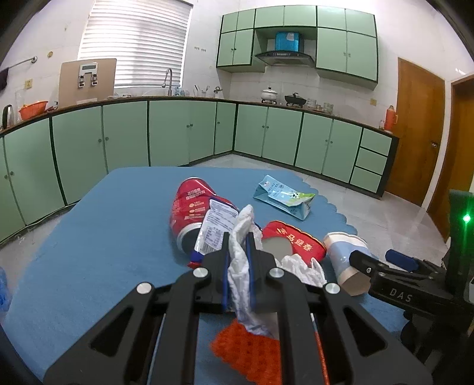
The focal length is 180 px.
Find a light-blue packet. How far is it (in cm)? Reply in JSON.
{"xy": [272, 191], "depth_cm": 36.4}
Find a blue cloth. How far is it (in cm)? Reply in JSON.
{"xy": [114, 242], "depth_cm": 21.3}
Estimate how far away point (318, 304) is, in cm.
6.1
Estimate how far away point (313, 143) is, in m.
1.978
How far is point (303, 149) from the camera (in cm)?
207.9
